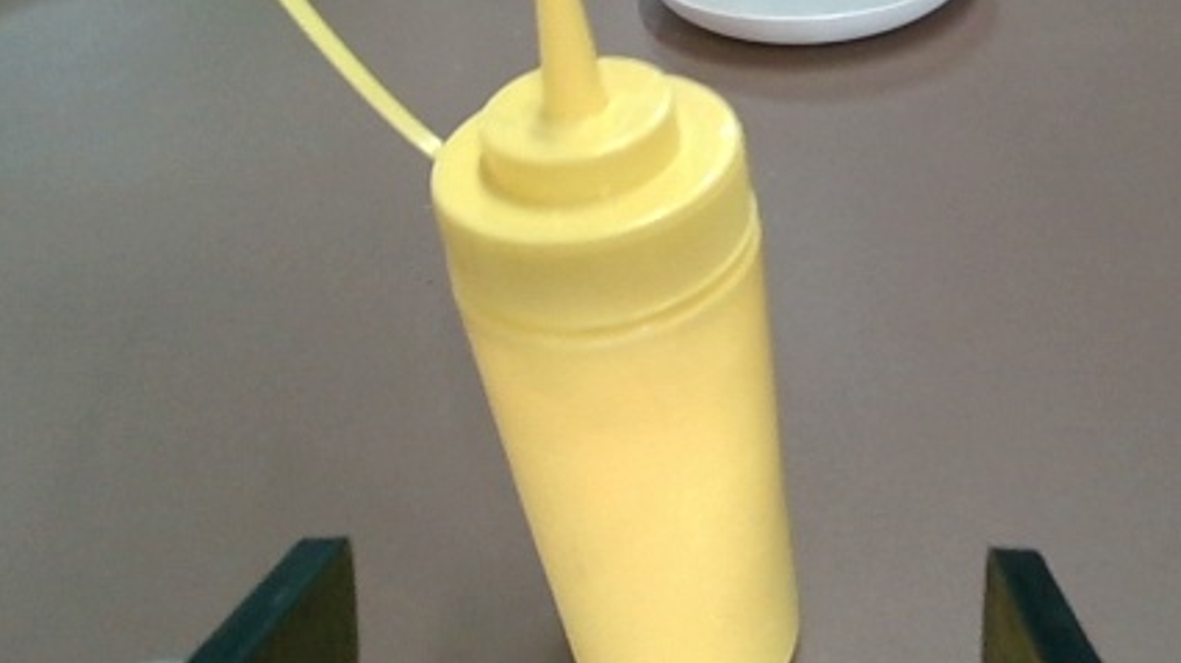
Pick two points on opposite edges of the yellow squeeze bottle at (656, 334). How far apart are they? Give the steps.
Actual size ≈ 5.8 cm
Edges: (481, 370), (766, 313)
Apparent size = √((766 - 481)² + (370 - 313)²) = 291 px
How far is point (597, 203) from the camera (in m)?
0.186
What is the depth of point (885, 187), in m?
0.462
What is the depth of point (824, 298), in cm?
40.8
